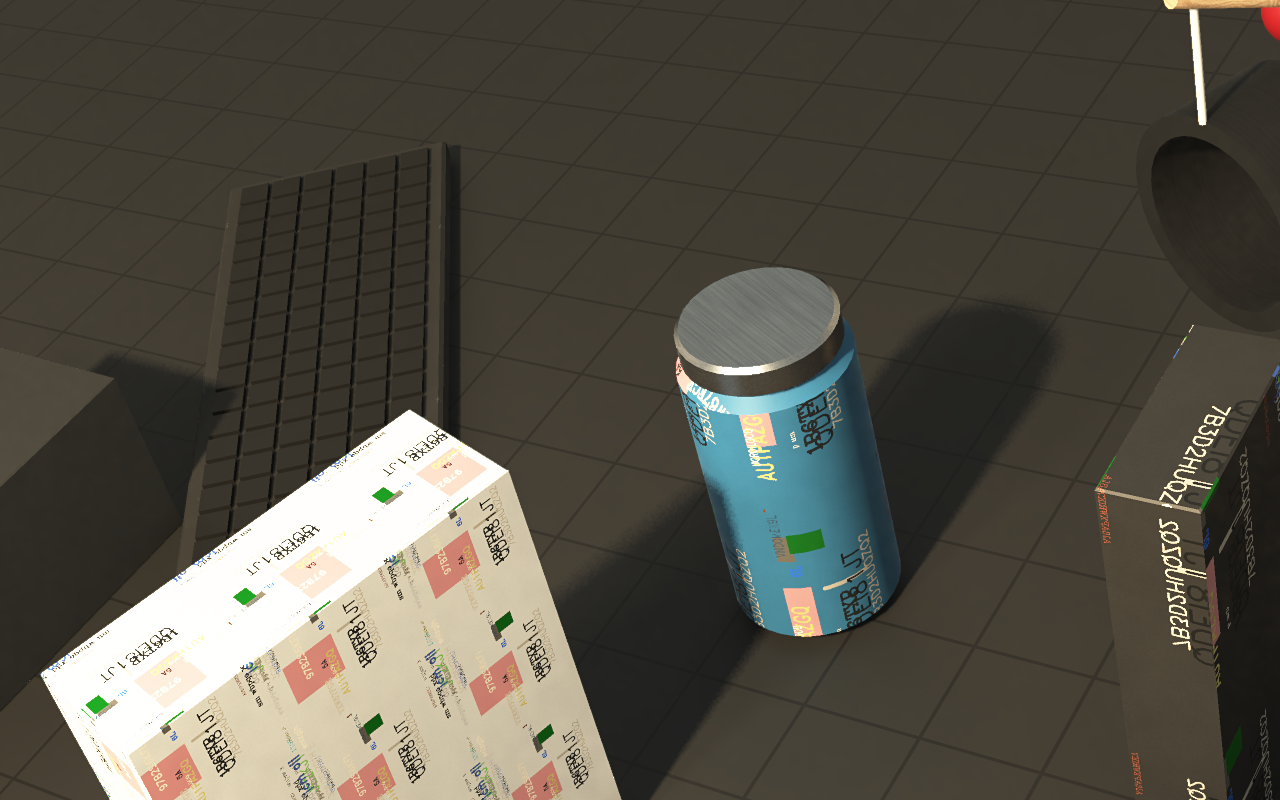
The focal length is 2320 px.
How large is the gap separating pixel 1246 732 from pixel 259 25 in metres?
0.919

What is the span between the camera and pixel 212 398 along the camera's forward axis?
3.919ft

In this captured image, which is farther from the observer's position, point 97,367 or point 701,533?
point 97,367

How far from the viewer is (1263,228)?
93.9 centimetres

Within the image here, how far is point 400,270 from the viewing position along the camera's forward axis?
124.1 centimetres

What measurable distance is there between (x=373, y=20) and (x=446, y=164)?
214 millimetres

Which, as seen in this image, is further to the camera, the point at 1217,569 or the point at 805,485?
the point at 805,485

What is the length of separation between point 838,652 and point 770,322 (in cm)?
15.6

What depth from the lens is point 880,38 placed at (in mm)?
1345

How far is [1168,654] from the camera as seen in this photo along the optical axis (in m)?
0.783

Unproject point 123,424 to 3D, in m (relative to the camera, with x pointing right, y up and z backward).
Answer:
(-0.244, -0.012, -1.097)

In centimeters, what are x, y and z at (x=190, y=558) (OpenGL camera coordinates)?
(-21.3, -7.5, -110.0)

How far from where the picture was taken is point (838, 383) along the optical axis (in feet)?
2.990

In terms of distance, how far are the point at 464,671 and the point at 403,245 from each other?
1.539 feet

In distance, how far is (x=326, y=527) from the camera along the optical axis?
2.649ft

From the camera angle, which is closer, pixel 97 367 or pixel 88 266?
pixel 97 367

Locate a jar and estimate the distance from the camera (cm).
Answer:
[787, 450], 91.6 cm

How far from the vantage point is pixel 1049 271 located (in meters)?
1.145
